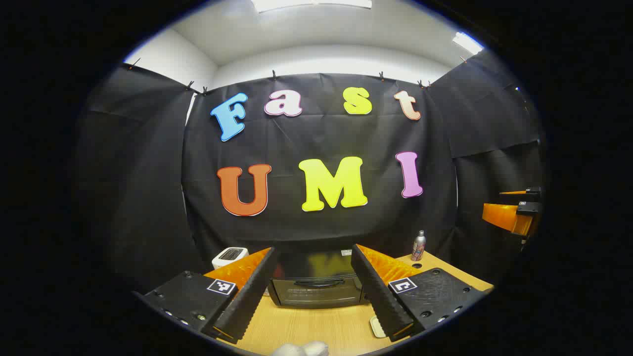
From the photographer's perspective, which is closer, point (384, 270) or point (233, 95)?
point (384, 270)

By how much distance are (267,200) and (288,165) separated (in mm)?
221

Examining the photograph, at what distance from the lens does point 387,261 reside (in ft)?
0.329

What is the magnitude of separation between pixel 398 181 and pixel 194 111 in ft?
4.426

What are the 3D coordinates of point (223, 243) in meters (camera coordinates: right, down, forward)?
(-0.484, 0.374, 0.680)

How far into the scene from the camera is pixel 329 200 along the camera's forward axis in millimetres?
743

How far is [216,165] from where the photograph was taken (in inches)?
28.86

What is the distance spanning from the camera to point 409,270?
0.080 meters

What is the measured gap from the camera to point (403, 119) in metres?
0.797

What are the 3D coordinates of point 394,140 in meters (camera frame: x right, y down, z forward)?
(0.455, -0.266, 0.794)

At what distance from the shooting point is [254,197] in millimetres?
733

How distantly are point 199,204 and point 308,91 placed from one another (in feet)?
3.174

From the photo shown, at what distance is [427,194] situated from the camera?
2.493 ft

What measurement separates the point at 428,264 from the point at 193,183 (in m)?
1.242

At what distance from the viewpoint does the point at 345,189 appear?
75.3 cm

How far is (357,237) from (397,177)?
1.365ft

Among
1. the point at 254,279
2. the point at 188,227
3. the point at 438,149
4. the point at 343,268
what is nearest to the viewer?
the point at 254,279

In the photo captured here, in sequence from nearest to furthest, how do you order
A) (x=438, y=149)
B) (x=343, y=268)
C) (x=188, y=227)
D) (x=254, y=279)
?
(x=254, y=279)
(x=343, y=268)
(x=188, y=227)
(x=438, y=149)

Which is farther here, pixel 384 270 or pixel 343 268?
pixel 343 268

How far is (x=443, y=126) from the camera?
74.9 centimetres

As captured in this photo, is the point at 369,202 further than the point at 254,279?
Yes

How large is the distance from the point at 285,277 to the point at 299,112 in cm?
85.9

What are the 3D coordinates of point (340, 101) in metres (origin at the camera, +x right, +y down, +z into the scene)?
(0.156, -0.544, 0.820)
